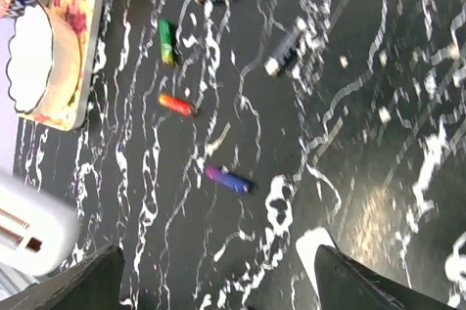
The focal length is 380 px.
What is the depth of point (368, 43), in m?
0.25
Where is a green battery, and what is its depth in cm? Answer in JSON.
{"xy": [164, 26], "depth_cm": 37.3}
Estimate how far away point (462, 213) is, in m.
0.21
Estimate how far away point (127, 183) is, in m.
0.43
